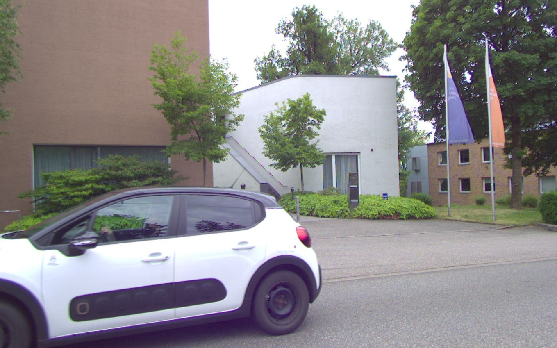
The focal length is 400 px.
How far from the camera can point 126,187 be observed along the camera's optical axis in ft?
41.8

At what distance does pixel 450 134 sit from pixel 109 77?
1398cm

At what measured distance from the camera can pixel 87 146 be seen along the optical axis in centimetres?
1471

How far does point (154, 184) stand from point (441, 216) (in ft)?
38.3

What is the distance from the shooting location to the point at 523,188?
38.6 metres

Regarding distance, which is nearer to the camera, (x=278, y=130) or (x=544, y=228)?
(x=544, y=228)

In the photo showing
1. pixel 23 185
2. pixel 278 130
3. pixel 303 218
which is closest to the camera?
pixel 303 218

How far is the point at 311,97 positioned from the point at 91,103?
12202mm

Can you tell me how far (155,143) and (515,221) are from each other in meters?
13.9

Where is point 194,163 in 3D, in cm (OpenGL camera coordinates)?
(-338, 41, -1599)

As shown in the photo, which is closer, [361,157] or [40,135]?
[40,135]

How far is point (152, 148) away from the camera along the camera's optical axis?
15.8 metres

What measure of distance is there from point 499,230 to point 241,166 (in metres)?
13.6

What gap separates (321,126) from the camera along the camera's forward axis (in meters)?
22.9

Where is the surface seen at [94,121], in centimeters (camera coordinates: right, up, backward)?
(-671, 183, -1441)

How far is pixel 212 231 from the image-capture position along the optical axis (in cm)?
430

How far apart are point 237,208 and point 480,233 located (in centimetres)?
1120

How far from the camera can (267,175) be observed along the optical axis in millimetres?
24349

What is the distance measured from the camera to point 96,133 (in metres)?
14.5

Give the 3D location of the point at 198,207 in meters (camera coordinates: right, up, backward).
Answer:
(-1.05, -0.42, -5.26)

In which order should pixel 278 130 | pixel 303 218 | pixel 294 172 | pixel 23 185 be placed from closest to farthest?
1. pixel 303 218
2. pixel 23 185
3. pixel 278 130
4. pixel 294 172

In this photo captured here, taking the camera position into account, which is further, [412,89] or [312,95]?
[312,95]

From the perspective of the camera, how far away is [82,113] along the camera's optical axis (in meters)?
14.2
